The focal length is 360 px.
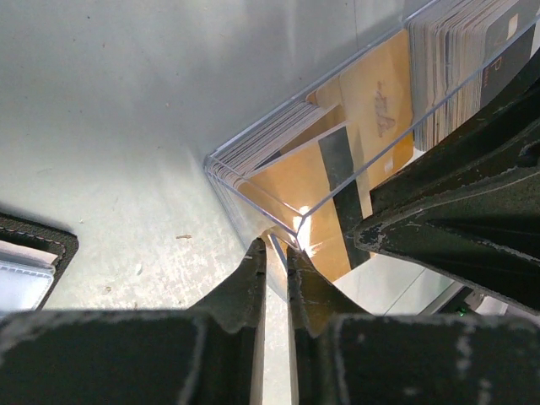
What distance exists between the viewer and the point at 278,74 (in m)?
0.158

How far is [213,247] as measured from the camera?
0.574ft

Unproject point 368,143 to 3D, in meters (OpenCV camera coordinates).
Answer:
(0.056, -0.034, 0.203)

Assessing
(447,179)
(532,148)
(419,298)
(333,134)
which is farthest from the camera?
(419,298)

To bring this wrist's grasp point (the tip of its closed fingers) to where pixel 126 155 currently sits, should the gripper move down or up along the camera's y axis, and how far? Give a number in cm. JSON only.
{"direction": "up", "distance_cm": 3.6}

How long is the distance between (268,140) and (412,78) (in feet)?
0.362

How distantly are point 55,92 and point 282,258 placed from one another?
9.6 cm

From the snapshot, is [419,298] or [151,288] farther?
[419,298]

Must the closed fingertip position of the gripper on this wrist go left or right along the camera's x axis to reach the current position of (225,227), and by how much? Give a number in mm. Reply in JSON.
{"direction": "left", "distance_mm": 25}

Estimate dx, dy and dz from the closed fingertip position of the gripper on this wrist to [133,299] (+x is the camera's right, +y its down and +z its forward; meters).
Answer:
(-0.063, 0.023, 0.009)

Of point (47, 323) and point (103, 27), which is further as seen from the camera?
point (103, 27)

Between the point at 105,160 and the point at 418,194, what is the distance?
4.51 inches

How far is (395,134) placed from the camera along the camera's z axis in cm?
21.8

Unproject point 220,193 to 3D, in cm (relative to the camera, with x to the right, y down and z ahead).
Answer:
(-2.2, -0.4, 16.2)

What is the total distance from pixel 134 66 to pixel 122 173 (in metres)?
0.038

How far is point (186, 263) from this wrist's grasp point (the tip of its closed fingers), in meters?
0.047

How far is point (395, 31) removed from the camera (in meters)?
0.188

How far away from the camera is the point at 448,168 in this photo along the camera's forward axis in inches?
5.64

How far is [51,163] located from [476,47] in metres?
0.185

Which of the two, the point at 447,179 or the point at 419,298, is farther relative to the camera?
the point at 419,298

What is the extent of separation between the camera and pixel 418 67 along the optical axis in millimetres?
200

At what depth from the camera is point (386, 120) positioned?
20.8 cm

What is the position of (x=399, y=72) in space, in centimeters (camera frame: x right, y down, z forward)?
(7.2, -7.2, 19.8)

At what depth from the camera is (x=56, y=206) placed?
12.4 centimetres

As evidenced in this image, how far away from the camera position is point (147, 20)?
0.389 ft

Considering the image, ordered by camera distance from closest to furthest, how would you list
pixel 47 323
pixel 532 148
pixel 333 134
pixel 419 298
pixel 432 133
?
pixel 47 323 < pixel 532 148 < pixel 333 134 < pixel 432 133 < pixel 419 298

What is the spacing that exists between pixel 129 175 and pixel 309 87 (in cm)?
9.0
